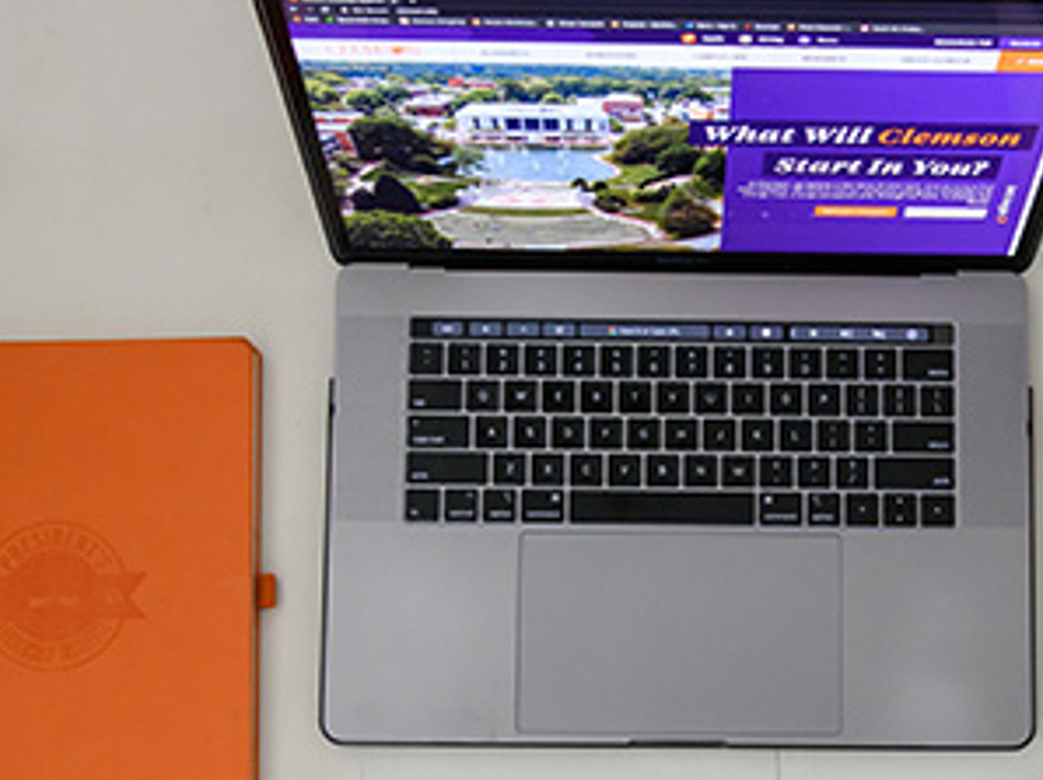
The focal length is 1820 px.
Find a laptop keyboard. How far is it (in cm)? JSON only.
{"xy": [677, 424], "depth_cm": 88.9}
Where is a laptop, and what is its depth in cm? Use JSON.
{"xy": [684, 341], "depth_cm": 89.1}
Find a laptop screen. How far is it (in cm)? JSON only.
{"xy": [687, 110], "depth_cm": 80.7}
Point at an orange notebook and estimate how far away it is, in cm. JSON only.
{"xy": [64, 599], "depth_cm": 88.3}
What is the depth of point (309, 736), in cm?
89.1
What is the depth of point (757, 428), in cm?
88.8
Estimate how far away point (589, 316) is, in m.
0.891
